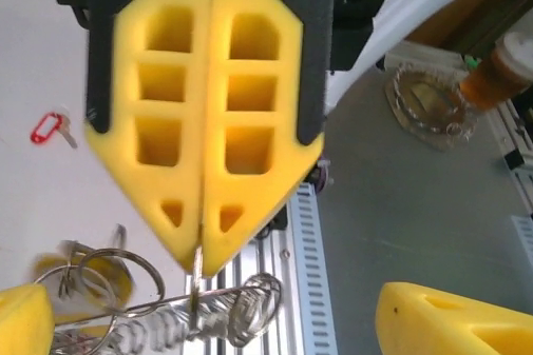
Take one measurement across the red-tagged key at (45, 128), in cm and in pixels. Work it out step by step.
Physical size ≈ 4.7 cm
Edges: (32, 141), (59, 115)
Size in pixels = √((59 - 32)² + (141 - 115)²) = 37 px
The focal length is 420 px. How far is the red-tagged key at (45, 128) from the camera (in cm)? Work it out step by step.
Depth = focal length × physical size / size in pixels = 420 × 4.7 / 37 = 53.4 cm
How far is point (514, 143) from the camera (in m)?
0.738
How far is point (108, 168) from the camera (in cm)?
8.6
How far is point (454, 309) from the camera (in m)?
0.075
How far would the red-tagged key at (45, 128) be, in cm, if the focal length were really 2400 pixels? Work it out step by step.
Depth = focal length × physical size / size in pixels = 2400 × 4.7 / 37 = 304.9 cm
